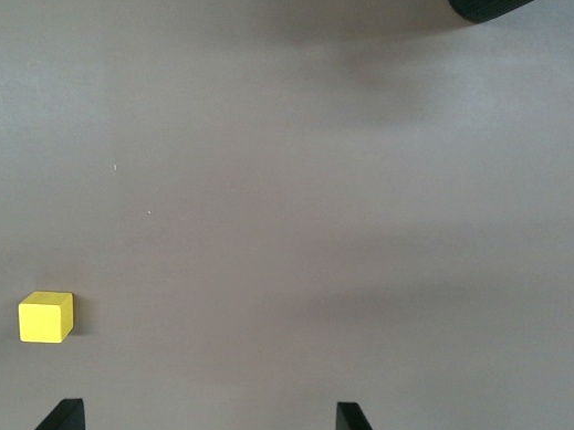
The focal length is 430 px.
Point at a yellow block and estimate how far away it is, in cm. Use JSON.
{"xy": [45, 317], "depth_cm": 50.8}
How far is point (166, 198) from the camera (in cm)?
53.6
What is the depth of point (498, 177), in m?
0.555
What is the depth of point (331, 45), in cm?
50.6
